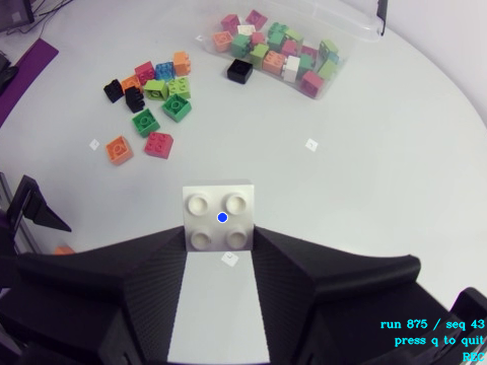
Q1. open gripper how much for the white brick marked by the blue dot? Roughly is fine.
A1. 3 centimeters

